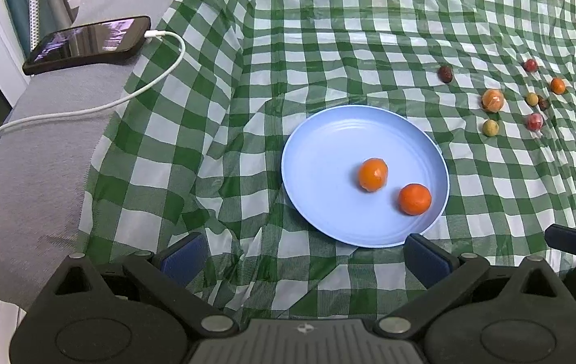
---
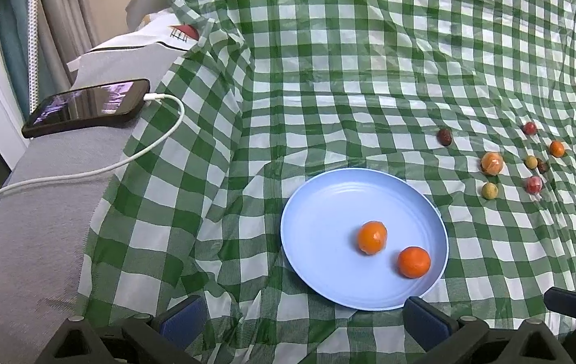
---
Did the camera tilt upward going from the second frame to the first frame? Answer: no
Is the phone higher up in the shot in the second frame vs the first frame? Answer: no
